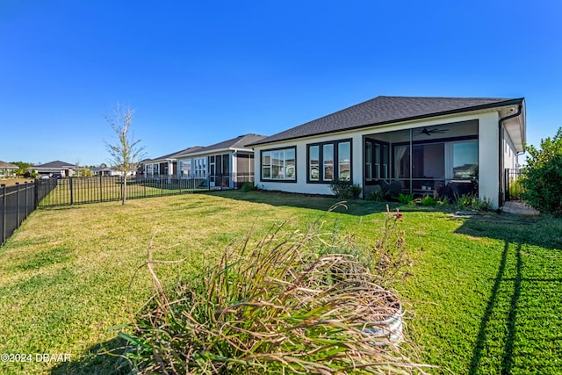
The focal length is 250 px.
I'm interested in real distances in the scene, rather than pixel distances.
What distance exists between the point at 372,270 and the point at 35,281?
4462 mm

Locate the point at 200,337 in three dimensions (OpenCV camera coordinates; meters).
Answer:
(-0.39, 0.74, 1.20)

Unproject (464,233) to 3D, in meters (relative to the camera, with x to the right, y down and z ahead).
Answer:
(3.85, 0.96, 5.17)

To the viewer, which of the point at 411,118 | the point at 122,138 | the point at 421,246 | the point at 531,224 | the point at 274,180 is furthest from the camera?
the point at 274,180

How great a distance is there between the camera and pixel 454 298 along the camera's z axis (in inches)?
108

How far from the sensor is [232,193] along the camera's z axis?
1557cm

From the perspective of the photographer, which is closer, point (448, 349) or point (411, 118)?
point (448, 349)

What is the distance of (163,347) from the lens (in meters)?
1.12

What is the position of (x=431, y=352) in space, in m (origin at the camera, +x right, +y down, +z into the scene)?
(1.20, 1.31, 1.96)

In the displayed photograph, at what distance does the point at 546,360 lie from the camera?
1.88 meters

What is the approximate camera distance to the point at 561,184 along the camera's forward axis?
20.4 ft

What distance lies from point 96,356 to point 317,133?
39.2 feet

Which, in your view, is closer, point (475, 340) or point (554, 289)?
point (475, 340)

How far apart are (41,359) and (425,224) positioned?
677 centimetres

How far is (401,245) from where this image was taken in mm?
2656

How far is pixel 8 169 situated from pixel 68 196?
59.2 metres

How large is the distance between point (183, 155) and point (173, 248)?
25613mm

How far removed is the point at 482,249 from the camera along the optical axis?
4.16m

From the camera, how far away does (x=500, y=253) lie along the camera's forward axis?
396 cm

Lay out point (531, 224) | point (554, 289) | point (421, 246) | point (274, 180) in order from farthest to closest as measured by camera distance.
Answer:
point (274, 180) → point (531, 224) → point (421, 246) → point (554, 289)

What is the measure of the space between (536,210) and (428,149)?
7296 millimetres

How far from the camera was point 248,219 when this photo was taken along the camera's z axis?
23.5ft

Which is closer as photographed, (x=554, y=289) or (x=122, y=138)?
(x=554, y=289)
